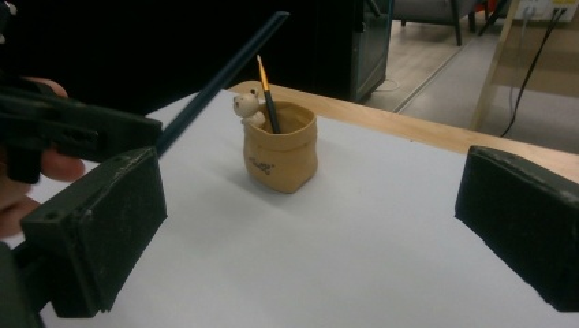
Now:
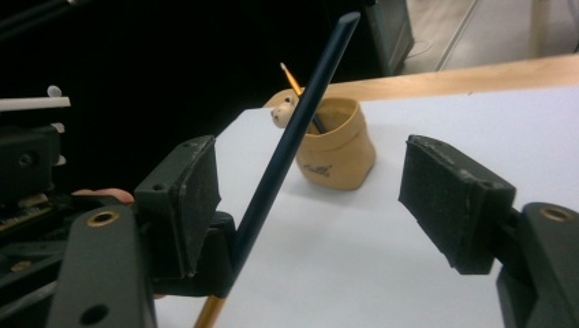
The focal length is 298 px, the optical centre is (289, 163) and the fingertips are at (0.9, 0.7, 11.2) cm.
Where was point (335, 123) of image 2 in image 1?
[289, 128]
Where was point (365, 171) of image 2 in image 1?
[303, 180]
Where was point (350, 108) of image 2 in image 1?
[307, 119]
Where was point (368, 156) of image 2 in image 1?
[310, 167]
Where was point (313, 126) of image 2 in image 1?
[269, 124]
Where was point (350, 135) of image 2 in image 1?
[299, 143]
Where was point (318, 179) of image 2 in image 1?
[259, 174]
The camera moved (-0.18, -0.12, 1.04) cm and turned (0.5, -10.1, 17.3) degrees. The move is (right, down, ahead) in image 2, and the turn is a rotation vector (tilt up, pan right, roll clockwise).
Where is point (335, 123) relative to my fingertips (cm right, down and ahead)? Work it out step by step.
Same point in image 1: (289, 128)
Lens distortion: small
Corrected for the turn = (289, 128) rotated by (-0.5, 10.1, -17.3) degrees = (331, 124)
Disparity in x = 331 − 335 = -4 px, too small to triangulate
Depth by eye ≈ 32.7 cm
Right of the camera = (x − centre x) × depth ÷ focal length = (335 − 289) × 32.7 ÷ 298 = 5.0 cm
Down from the camera = (y − centre y) × depth ÷ focal length = (123 − 163) × 32.7 ÷ 298 = -4.4 cm
Offset = (right, down, depth) − fingertips = (5.0, -4.4, 32.7) − (0.9, 0.7, 11.2) = (4.1, -5.1, 21.5) cm
Would closing now pinch that exact spot? no
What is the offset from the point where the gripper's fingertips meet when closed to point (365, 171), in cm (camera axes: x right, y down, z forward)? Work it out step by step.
Same point in image 1: (303, 180)
Lens distortion: small
Corrected for the turn = (303, 180) rotated by (-0.5, 10.1, -17.3) degrees = (361, 170)
Disparity in x = 361 − 365 = -4 px, too small to triangulate
Depth by eye ≈ 30.5 cm
Right of the camera = (x − centre x) × depth ÷ focal length = (365 − 289) × 30.5 ÷ 298 = 7.8 cm
Down from the camera = (y − centre y) × depth ÷ focal length = (171 − 163) × 30.5 ÷ 298 = 0.8 cm
Offset = (right, down, depth) − fingertips = (7.8, 0.8, 30.5) − (0.9, 0.7, 11.2) = (6.9, 0.1, 19.3) cm
Would closing now pinch that exact spot? no
